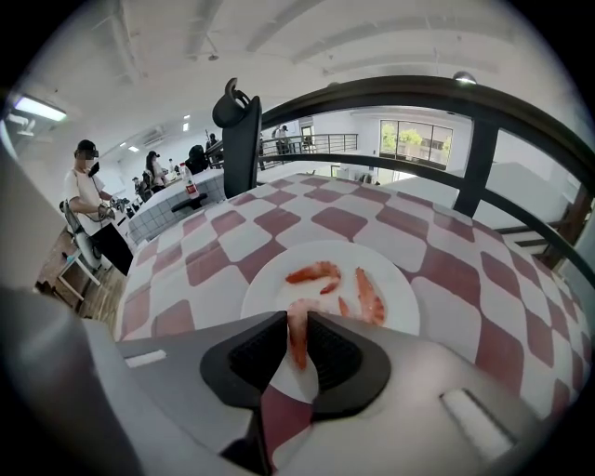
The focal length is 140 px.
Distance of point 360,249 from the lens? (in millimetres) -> 143
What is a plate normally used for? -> A plate is normally used for holding or serving food.
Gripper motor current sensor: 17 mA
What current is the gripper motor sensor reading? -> The gripper motor current sensor reads 17 mA.
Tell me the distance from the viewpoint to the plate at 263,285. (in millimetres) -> 132
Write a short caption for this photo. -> A gripper reaches toward shrimp on a table with a checkered cover.
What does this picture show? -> A wide-angle view from a gripper shows its dark jaws over a white plate of orange-pink shrimp on a red and white checkered tablecloth, with black railings and several people in a bright white room behind.
